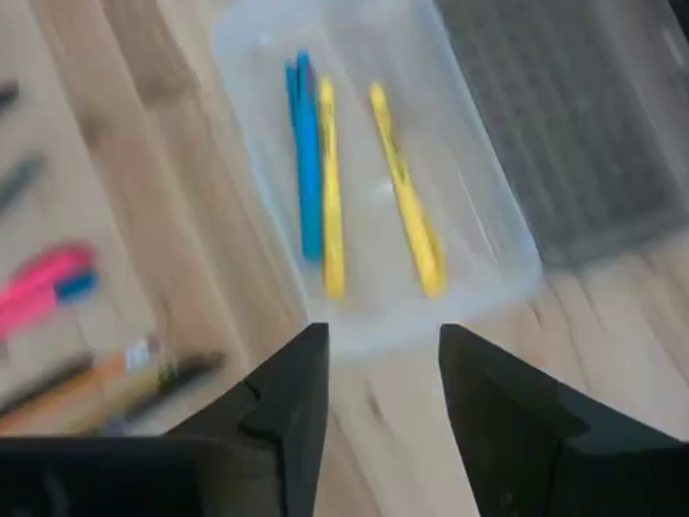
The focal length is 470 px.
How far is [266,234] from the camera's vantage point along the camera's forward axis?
0.296 m

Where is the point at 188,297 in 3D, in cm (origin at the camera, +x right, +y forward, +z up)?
(-9.7, 28.9, -2.5)

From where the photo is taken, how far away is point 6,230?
0.949ft

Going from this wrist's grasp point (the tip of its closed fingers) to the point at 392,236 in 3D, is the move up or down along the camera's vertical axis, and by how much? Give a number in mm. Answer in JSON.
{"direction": "up", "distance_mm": 33}

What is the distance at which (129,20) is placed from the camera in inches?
12.17

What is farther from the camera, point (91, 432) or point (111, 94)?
point (111, 94)

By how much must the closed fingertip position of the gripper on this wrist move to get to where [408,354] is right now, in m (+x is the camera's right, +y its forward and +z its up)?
(0.030, 0.181, -0.040)

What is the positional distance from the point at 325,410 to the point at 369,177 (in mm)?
224

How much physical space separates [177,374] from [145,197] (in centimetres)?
11.3

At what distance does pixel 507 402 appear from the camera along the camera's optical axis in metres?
0.072

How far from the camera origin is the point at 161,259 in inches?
11.47

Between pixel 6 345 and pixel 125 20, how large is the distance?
0.223 m

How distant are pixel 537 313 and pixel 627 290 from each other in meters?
0.063

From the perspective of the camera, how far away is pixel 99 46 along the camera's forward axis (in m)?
0.306

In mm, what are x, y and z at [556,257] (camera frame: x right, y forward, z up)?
(136, 298, 0)

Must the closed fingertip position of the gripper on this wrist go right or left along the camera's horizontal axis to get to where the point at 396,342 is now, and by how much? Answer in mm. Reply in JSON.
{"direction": "right", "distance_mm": 23}

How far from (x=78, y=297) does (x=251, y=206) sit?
12.1 cm

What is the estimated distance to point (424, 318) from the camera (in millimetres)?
293

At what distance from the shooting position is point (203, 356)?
0.935 ft

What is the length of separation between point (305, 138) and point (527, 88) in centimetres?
15.3

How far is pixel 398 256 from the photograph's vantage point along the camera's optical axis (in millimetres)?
296

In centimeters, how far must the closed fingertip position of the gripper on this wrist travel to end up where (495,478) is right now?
4.0

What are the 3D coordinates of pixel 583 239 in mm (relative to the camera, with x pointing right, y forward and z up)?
(154, 300, 13)

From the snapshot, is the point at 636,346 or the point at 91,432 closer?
the point at 91,432
